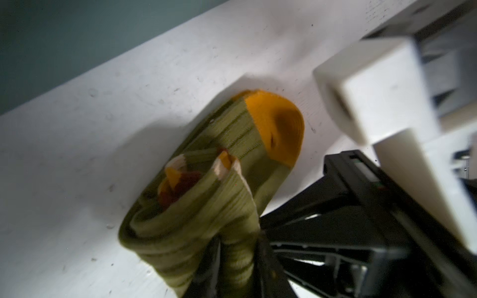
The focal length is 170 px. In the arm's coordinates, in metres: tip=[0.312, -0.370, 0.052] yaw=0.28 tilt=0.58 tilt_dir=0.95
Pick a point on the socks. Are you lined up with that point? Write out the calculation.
Socks: at (195, 206)
Going straight down, the gripper lands at: (236, 242)
Error right in the image ≈ -0.022 m
Error up in the image ≈ 0.025 m
Image right, in the arm's axes = (cos(yaw), sin(yaw)) = (cos(0.28), sin(0.28)) = (0.961, 0.276)
Image up, in the arm's axes = (-sin(yaw), cos(yaw)) = (-0.276, 0.961)
Move = error right × image right + error up × image up = -0.022 × (0.961, 0.276) + 0.025 × (-0.276, 0.961) = (-0.028, 0.018) m
New position = tip + move = (0.312, -0.370) + (-0.028, 0.018) = (0.284, -0.352) m
Length of the move = √((-0.028)² + 0.018²) = 0.033 m
Lined up (within 0.02 m)? 0.033 ≥ 0.02, so no
